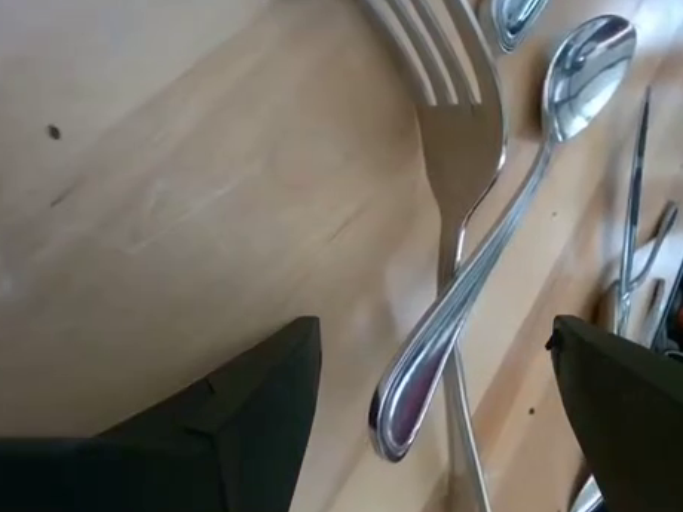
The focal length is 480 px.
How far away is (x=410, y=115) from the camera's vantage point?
0.118 meters

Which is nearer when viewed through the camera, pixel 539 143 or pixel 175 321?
pixel 175 321

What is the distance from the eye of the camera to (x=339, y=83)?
10.2cm

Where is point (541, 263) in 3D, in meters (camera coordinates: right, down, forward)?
(0.078, 0.003, 0.181)

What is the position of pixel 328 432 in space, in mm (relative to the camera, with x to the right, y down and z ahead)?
(-3, 43, 117)

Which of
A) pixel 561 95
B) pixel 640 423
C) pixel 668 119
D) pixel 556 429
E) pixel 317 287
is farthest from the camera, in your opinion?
pixel 668 119

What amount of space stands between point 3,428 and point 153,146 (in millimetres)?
46

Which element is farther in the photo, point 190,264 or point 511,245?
point 511,245

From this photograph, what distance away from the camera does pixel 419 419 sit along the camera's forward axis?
109 millimetres

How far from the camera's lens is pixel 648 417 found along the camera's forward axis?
6.7cm

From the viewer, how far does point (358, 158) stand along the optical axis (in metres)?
0.109

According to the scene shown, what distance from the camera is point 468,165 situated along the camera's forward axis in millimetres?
111

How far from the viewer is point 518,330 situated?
0.176m

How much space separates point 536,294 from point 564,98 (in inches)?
2.88

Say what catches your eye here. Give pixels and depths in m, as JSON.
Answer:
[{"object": "crossed fork", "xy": [438, 95], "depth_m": 0.109}]

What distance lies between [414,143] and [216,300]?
63 mm

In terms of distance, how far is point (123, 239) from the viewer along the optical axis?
0.079 m

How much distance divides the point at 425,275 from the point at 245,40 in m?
0.075
